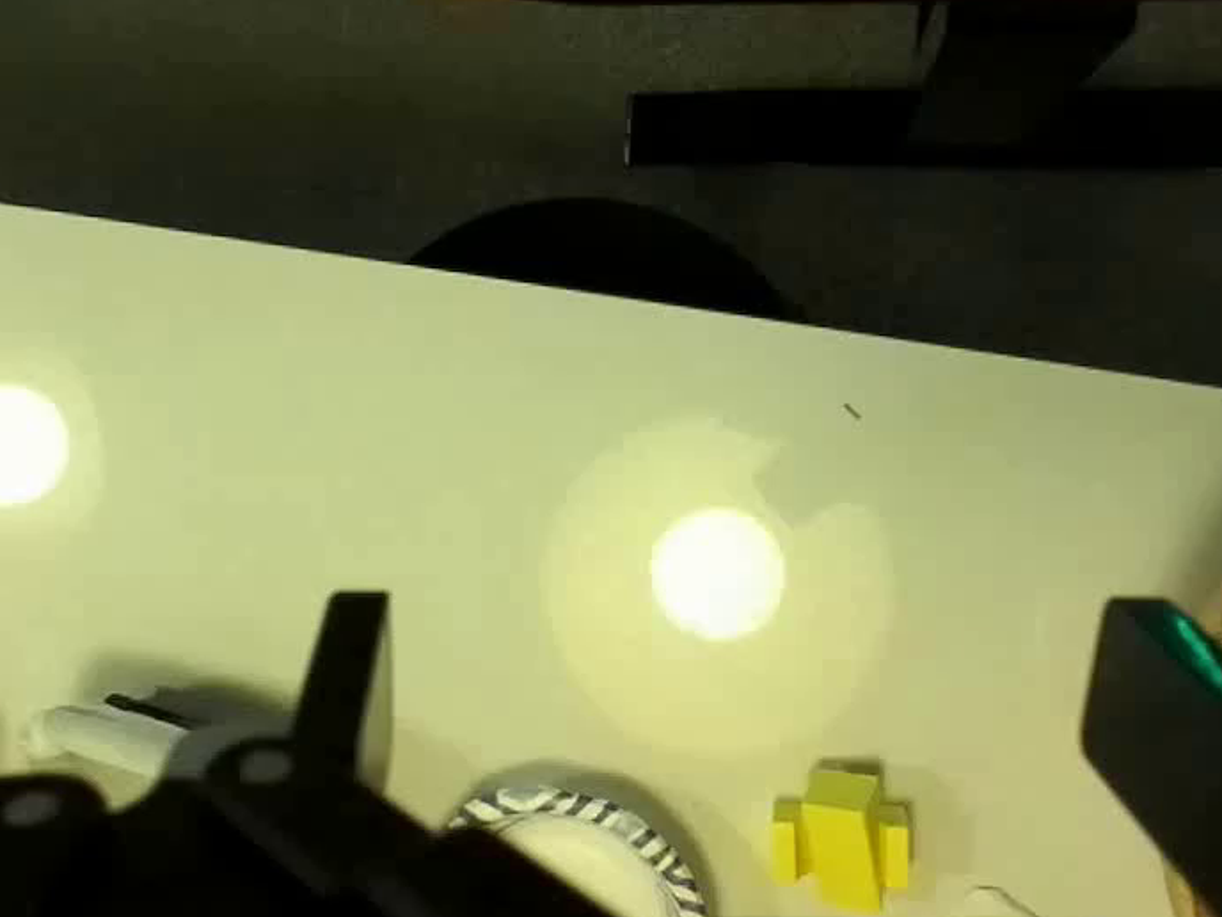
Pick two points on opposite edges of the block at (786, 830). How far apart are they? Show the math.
Actual size ≈ 3.9 cm
Endpoints: (782, 798), (793, 884)
Apparent size = sqrt((793 - 782)^2 + (884 - 798)^2) = 87 px
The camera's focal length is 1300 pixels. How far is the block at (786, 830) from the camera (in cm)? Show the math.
Depth = focal length * actual size / apparent size = 1300 * 3.9 / 87 = 58.3 cm
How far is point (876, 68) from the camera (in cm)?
134.0
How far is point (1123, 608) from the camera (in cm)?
15.4
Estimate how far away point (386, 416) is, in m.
0.65
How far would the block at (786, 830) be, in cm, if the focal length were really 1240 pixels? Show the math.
Depth = focal length * actual size / apparent size = 1240 * 3.9 / 87 = 55.6 cm
